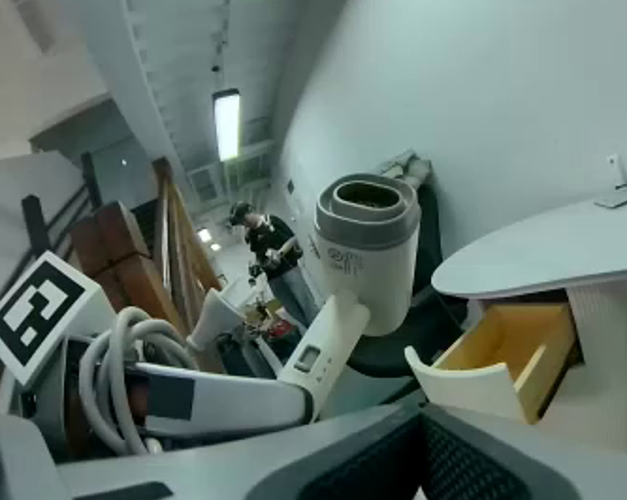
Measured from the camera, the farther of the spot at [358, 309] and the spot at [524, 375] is the spot at [524, 375].
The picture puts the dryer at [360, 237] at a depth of 159 millimetres.
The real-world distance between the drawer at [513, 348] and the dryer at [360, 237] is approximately 624 millimetres.
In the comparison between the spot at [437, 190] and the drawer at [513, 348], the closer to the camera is the drawer at [513, 348].
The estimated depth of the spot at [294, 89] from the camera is 2442 millimetres.
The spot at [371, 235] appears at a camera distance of 157 millimetres.
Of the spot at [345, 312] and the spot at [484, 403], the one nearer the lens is the spot at [345, 312].
